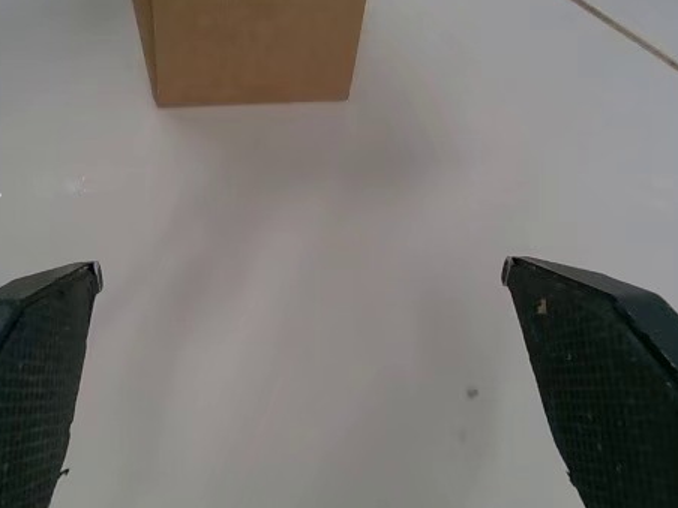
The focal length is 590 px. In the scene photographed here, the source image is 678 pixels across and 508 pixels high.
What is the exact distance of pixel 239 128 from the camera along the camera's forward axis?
0.259 m

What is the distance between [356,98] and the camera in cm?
28.6

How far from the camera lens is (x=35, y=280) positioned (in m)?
0.085

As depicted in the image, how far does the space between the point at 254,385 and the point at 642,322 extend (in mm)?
118

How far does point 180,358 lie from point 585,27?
315 millimetres

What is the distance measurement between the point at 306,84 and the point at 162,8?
71 millimetres

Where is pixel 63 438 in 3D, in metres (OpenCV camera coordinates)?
(-0.040, 0.027, 0.082)

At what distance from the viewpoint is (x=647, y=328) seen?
0.074 meters

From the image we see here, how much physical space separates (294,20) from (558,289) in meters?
0.186

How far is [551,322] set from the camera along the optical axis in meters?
0.093

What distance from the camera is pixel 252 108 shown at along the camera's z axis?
0.888 feet

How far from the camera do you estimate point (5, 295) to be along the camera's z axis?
2.94 inches

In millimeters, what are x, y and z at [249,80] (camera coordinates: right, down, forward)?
(-39, -76, 253)

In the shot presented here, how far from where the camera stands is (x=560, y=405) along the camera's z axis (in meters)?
0.090

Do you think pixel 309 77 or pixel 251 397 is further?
pixel 309 77

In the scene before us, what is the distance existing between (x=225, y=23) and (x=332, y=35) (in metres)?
0.046

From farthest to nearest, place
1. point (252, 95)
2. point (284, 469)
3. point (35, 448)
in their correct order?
point (252, 95) → point (284, 469) → point (35, 448)

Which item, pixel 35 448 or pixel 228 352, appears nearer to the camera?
pixel 35 448

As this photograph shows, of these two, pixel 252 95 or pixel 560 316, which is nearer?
pixel 560 316

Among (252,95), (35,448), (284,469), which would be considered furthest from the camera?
(252,95)

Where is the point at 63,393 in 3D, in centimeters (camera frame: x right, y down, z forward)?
(-4.0, 2.0, 8.2)

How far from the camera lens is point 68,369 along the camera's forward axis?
84 mm

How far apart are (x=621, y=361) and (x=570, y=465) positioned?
20 millimetres
